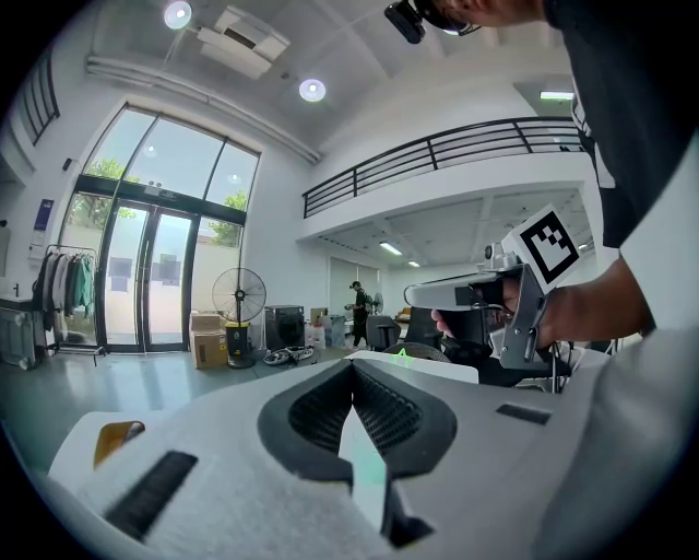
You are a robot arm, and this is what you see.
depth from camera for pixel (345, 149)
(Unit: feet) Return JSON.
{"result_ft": 11.9}

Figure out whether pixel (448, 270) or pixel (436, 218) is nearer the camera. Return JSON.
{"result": "pixel (436, 218)"}

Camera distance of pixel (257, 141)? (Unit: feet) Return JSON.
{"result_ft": 10.2}

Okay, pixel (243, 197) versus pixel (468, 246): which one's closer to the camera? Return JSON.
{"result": "pixel (243, 197)"}

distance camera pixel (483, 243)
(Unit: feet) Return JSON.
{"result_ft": 14.0}

